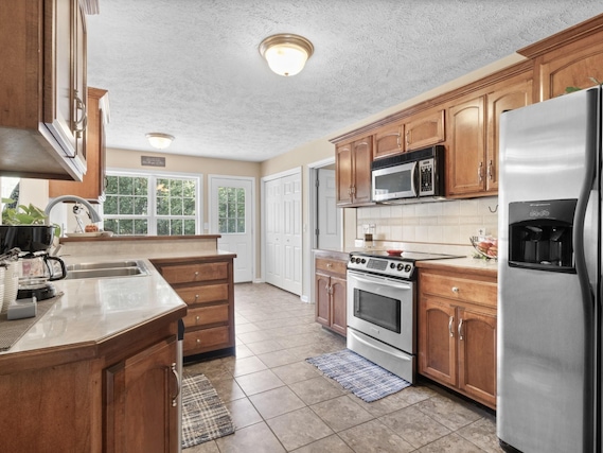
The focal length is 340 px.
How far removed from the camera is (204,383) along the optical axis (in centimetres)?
240

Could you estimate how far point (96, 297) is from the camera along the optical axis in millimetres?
1202

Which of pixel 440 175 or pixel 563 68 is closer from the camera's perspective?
pixel 563 68

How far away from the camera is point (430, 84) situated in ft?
9.94

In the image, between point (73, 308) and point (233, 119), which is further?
point (233, 119)

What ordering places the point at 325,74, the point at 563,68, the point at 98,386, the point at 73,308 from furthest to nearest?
the point at 325,74, the point at 563,68, the point at 73,308, the point at 98,386

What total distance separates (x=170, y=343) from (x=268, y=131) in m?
3.74

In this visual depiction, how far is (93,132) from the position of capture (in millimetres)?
2399

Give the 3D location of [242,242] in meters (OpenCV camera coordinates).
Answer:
(-1.14, 0.30, 6.42)

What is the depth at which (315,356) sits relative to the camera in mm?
2939

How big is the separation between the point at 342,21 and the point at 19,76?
1.85 m

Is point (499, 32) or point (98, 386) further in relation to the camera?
point (499, 32)

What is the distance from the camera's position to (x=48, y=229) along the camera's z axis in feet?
4.01

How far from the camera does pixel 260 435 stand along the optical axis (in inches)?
72.5

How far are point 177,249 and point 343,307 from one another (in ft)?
5.45

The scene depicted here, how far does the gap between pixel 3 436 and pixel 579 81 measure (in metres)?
2.65

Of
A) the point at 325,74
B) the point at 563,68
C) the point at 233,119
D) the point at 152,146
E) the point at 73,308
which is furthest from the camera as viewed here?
the point at 152,146

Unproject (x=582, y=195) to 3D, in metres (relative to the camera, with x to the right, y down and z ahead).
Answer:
(1.14, -0.13, 1.42)

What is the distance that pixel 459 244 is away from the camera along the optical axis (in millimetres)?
2928

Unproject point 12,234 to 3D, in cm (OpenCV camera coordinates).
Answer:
(-99, 3, 112)

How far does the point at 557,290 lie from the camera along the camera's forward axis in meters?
1.52

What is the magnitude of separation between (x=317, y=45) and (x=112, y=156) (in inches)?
171

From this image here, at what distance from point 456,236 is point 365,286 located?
908 mm
